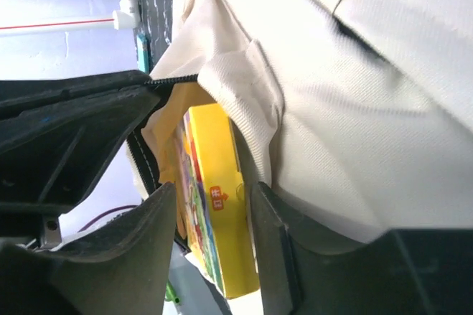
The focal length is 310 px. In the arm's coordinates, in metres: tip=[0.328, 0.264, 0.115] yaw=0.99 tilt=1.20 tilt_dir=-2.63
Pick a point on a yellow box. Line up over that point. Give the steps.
Yellow box: at (207, 178)
Going straight down, the gripper lands at: (201, 182)
Offset right in the image ≈ 0.008 m
Offset up in the image ≈ 0.006 m
Image right, in the arm's axes = (cos(yaw), sin(yaw)) = (cos(0.99), sin(0.99)) = (0.549, 0.836)
Image up, in the arm's axes = (-sin(yaw), cos(yaw)) = (-0.836, 0.549)
Move = offset right × image right + offset up × image up = 0.008 × (0.549, 0.836) + 0.006 × (-0.836, 0.549) = (-0.001, 0.010) m
Goal = tip + move = (0.328, 0.264) + (-0.001, 0.010) = (0.327, 0.274) m
Distance to move = √((-0.001)² + 0.010²) = 0.010 m
Lined up already (within 0.02 m)? 0.010 < 0.02, so yes
